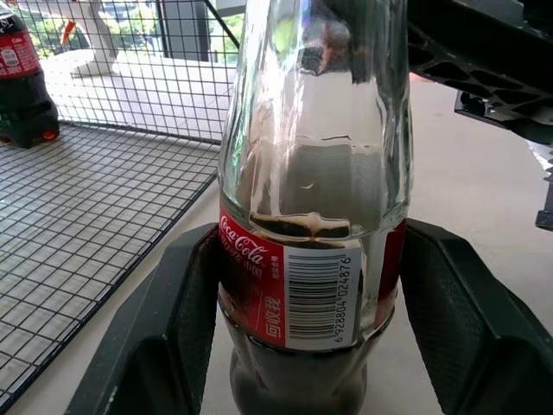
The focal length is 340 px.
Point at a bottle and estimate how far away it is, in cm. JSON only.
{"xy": [302, 300], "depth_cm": 7.4}
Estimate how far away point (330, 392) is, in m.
0.097
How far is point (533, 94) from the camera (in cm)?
8.2
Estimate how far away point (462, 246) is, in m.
0.074
